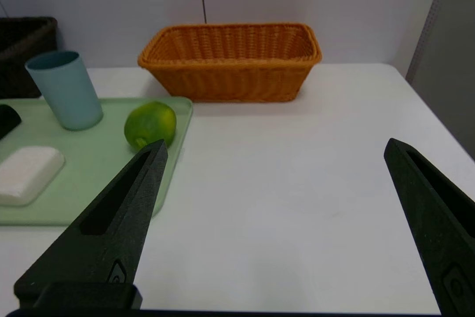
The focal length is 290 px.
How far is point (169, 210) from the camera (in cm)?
33.0
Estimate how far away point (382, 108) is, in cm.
48.1
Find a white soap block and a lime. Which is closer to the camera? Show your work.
White soap block: at (16, 182), depth ≈ 32.6 cm
Lime: at (151, 120), depth ≈ 36.8 cm
Compare the depths: 32.6 < 36.8
Closer to the camera: white soap block
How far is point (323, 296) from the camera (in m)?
0.254
